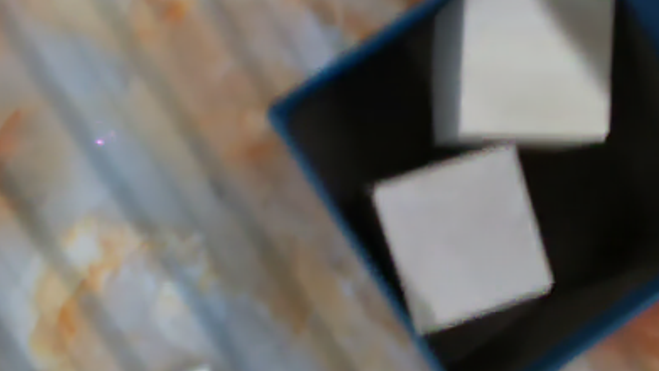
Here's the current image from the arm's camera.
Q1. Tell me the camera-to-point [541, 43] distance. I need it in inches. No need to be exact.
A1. around 12 inches

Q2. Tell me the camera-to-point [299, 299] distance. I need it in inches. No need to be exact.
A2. around 14 inches

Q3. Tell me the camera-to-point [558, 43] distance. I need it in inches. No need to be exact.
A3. around 12 inches

